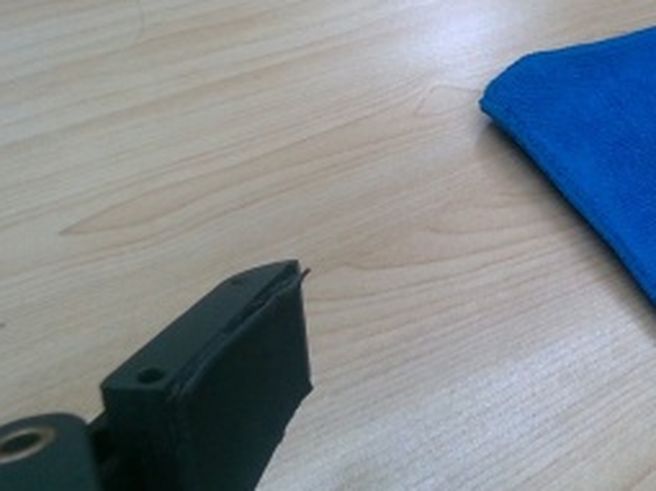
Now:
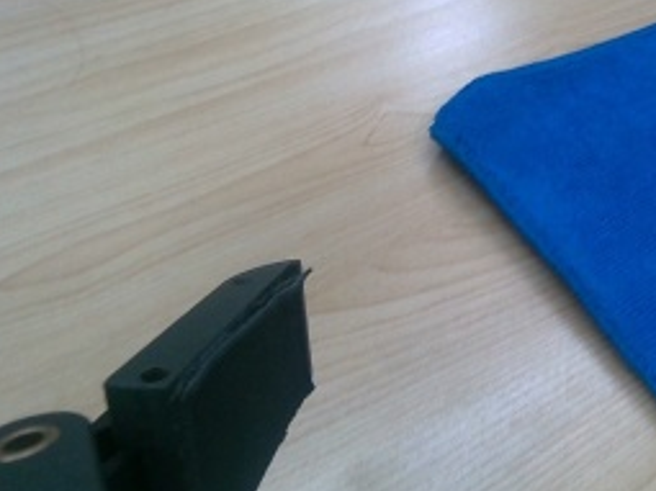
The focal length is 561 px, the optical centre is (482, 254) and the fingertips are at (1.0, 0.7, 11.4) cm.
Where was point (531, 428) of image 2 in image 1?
[580, 382]
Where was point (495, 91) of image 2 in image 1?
[541, 69]
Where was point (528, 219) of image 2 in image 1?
[576, 189]
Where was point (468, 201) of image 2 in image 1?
[516, 171]
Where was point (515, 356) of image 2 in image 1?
[563, 316]
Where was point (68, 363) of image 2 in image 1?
[137, 304]
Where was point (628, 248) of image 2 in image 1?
out of view
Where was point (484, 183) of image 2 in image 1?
[533, 154]
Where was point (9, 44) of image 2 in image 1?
[73, 8]
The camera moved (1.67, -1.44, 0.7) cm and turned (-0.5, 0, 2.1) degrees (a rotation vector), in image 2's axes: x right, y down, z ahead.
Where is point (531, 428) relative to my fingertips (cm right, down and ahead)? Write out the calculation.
Match in image 1: (580, 382)
Lens distortion: small
Without the rotation = (580, 382) rotated by (0.5, 0, -2.1) degrees = (584, 373)
Shift in y = 373 − 428 = -55 px
Pixels from centre = 373 − 254 = 119 px
Depth = (focal length × move down − pixels from centre × move ahead) / shift = (561 × (-1.44) − 119 × 0.7) / (-55) = (-807.84 − 83.3) / (-55) = -891.14 / (-55) = 16.2 cm
Right of the camera = (x − centre x) × depth / focal length = (531 − 482) × 16.2 / 561 = 1.4 cm
Down from the camera = (y − centre y) × depth / focal length = (428 − 254) × 16.2 / 561 = 5.0 cm
From the fingertips = (right, down, depth) − fingertips = (1.4, 5.0, 16.2) − (1.0, 0.7, 11.4) = (0.4, 4.3, 4.8) cm
Is that point where the fingertips would close? no
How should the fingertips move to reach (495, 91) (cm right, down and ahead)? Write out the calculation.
Match in image 1: (541, 69)
Lens distortion: small
Without the rotation = (541, 69) rotated by (0.5, 0, -2.1) degrees = (534, 62)
Shift in x = 534 − 495 = 39 px
Pixels from centre = 534 − 482 = 52 px
Depth = (focal length × move right − pixels from centre × move ahead) / shift = (561 × 1.67 − 52 × 0.7) / 39 = (936.87 − 36.4) / 39 = 900.47 / 39 = 23.1 cm
Right of the camera = (x − centre x) × depth / focal length = (495 − 482) × 23.1 / 561 = 0.5 cm
Down from the camera = (y − centre y) × depth / focal length = (91 − 254) × 23.1 / 561 = -6.7 cm
From the fingertips = (right, down, depth) − fingertips = (0.5, -6.7, 23.1) − (1.0, 0.7, 11.4) = (-0.5, -7.4, 11.7) cm
Is that point where the fingertips would close? no
